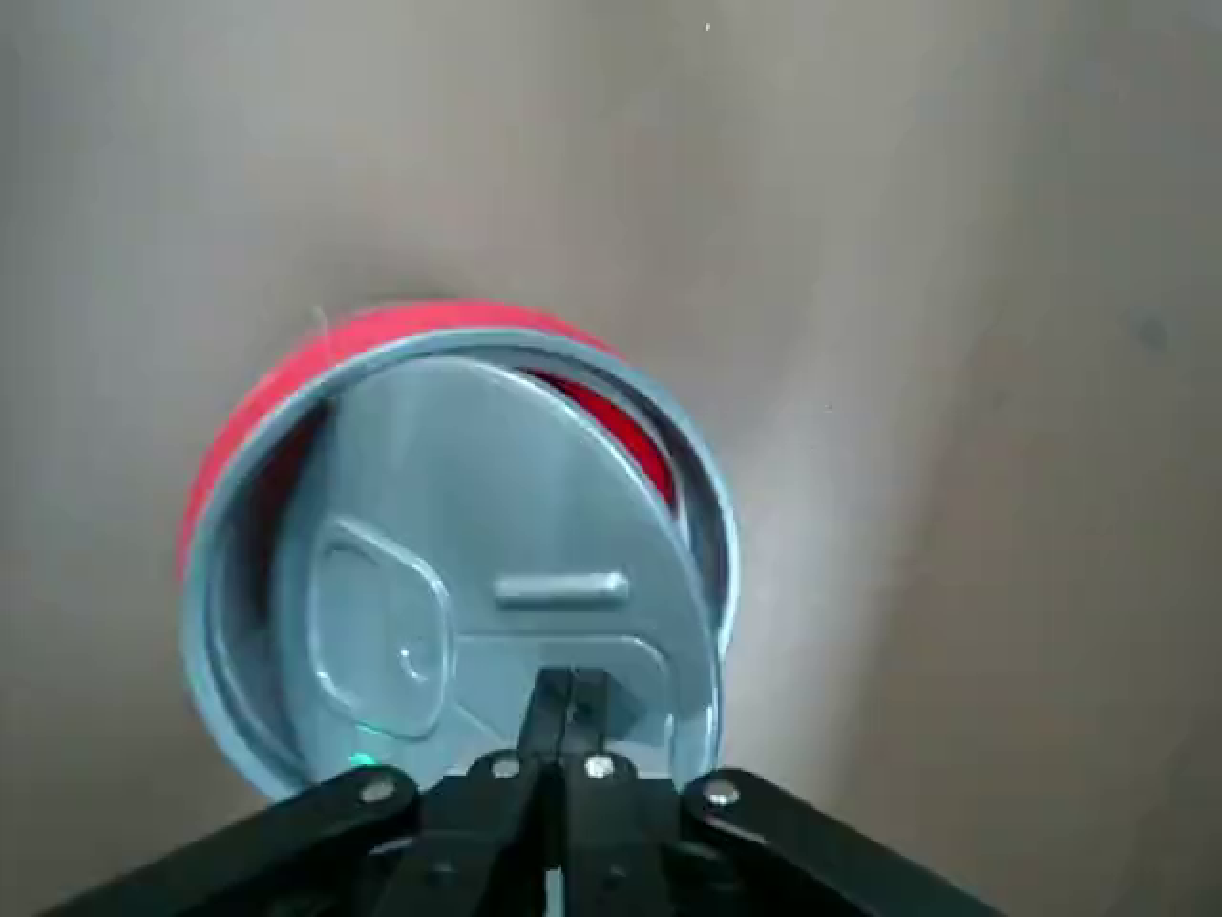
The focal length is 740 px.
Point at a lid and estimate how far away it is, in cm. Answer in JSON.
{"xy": [478, 539], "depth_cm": 18.4}
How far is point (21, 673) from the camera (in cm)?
35.6
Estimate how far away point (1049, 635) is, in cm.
59.2
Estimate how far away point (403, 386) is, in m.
0.176
